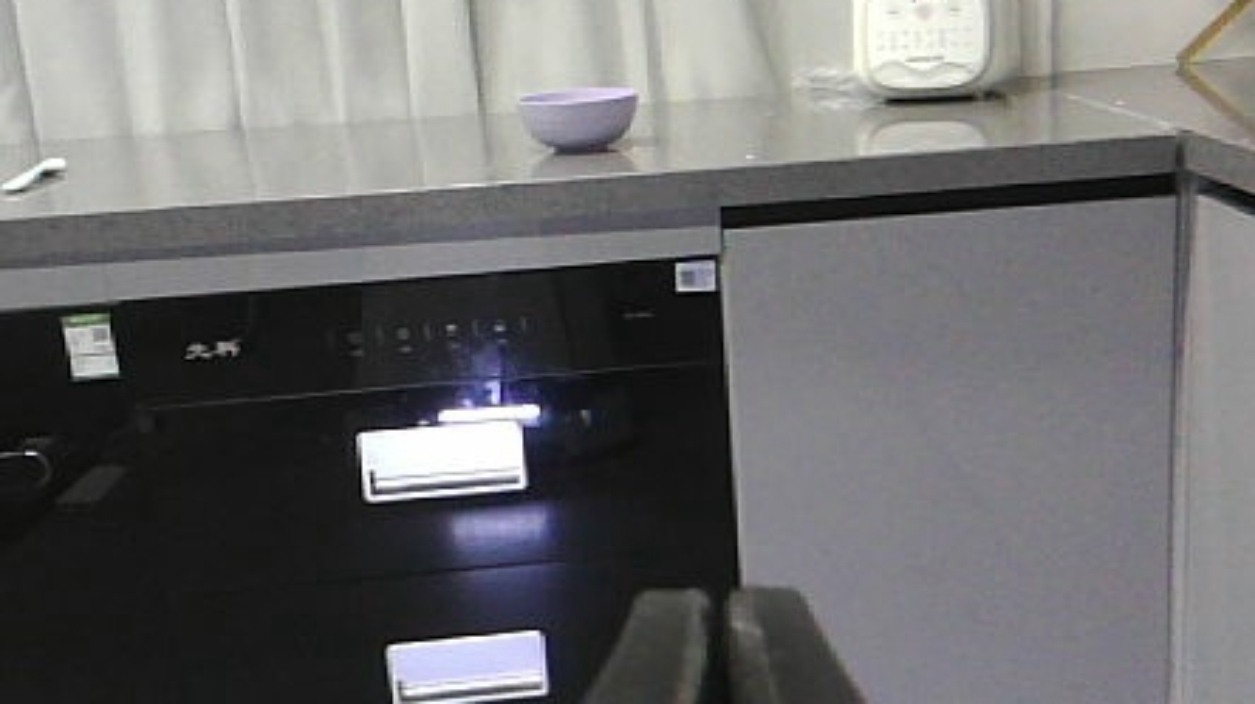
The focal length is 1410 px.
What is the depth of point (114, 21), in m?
1.915
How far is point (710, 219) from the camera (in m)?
1.378
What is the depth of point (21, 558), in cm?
142.3
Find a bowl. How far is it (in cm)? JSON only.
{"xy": [589, 117], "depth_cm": 146.6}
